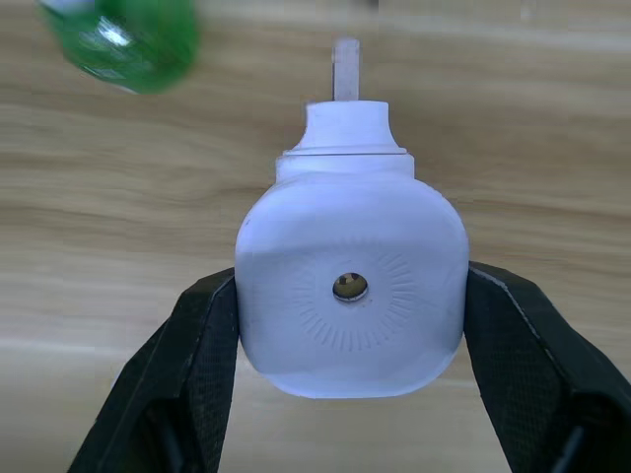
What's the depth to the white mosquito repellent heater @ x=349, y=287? The white mosquito repellent heater @ x=349, y=287 sits about 4 in away.
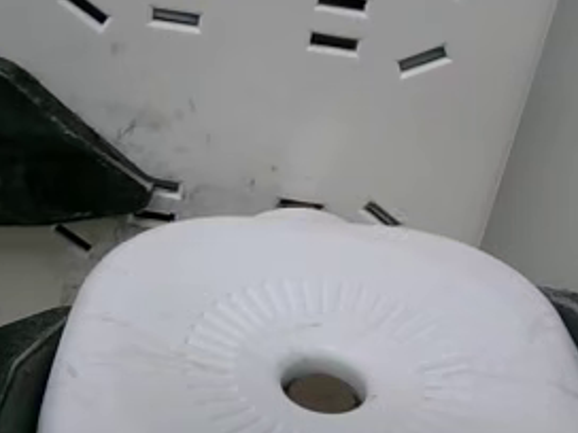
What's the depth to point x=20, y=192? Point x=20, y=192 sits about 5 in away.
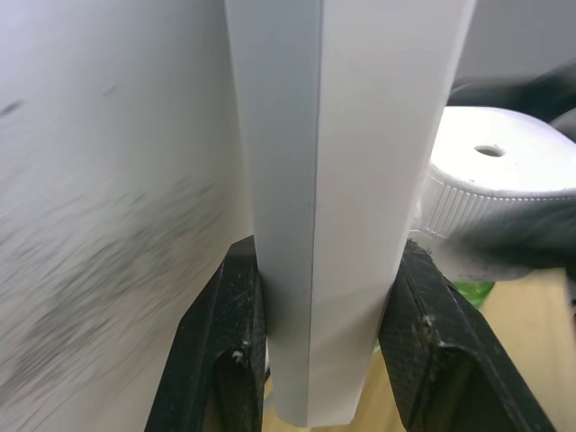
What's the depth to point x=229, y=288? Point x=229, y=288 sits about 3 in away.
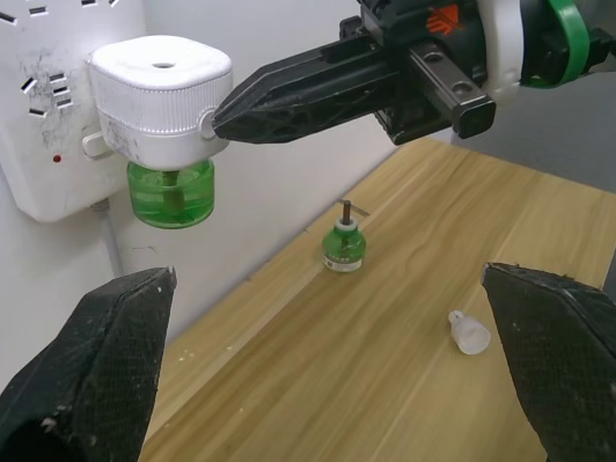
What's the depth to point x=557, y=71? Point x=557, y=71 sits about 7 in away.
